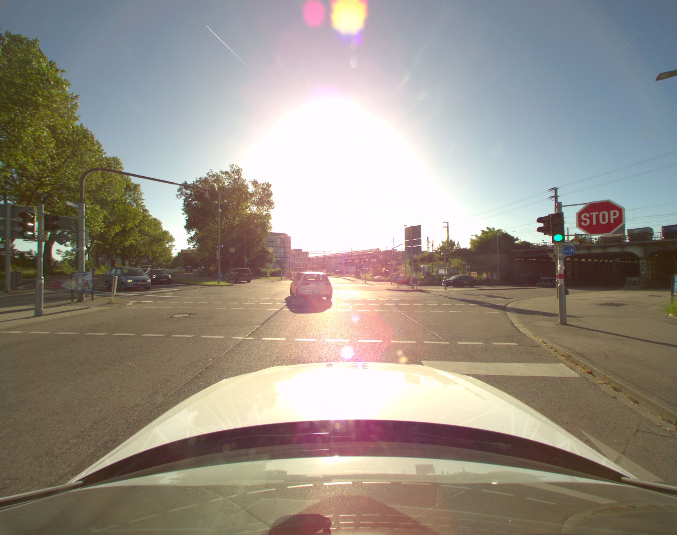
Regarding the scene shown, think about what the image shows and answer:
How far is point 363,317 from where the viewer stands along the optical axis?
8.14 meters

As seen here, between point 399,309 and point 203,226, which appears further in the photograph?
point 203,226

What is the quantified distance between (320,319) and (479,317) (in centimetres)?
508

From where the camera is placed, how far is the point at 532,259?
147 feet

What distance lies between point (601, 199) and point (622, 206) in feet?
1.53

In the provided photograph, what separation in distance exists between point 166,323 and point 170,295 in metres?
9.49

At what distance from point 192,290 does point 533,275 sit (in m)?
53.1

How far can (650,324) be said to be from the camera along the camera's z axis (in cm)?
649

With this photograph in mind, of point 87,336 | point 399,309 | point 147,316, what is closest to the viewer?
point 87,336

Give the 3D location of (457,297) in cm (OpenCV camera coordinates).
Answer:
(680, 187, 1503)

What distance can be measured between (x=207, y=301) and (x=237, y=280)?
65.6ft

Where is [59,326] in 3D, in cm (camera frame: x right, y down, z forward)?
(-749, 157, 668)

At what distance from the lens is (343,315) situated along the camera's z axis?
8.35 m

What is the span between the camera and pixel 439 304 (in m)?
11.7

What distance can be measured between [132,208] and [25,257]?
18.0 meters

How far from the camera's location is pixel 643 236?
30638 millimetres

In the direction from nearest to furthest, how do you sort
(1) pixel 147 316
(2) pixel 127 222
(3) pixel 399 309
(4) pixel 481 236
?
(1) pixel 147 316, (3) pixel 399 309, (4) pixel 481 236, (2) pixel 127 222

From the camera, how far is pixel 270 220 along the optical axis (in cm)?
5349

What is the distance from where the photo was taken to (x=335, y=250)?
169 feet

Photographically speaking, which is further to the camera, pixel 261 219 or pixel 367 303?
pixel 261 219

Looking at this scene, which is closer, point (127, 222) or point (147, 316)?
point (147, 316)

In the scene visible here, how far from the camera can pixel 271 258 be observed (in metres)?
54.0

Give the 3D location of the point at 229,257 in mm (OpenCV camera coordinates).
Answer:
(-22013, -1548, 49192)
